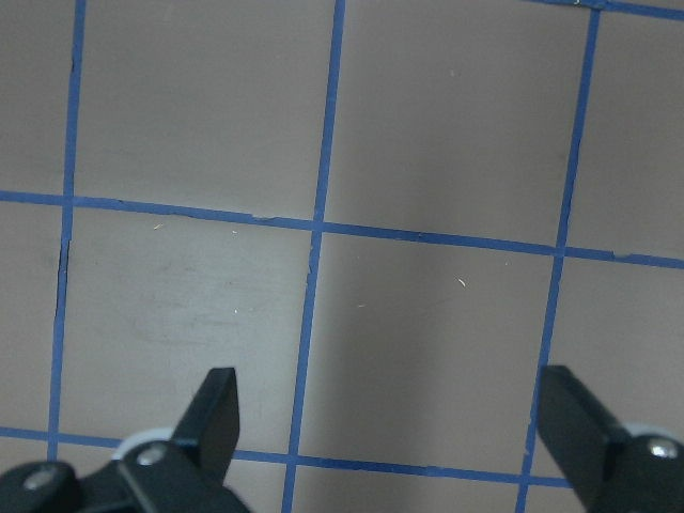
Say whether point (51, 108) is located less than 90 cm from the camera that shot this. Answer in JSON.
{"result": true}
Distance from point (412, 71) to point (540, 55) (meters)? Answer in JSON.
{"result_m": 0.128}
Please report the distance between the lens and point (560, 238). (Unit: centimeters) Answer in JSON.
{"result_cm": 49.8}
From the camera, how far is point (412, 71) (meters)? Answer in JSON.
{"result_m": 0.485}
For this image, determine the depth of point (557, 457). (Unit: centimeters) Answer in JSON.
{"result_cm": 12.7}
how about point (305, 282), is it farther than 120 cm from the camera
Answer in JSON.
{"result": false}
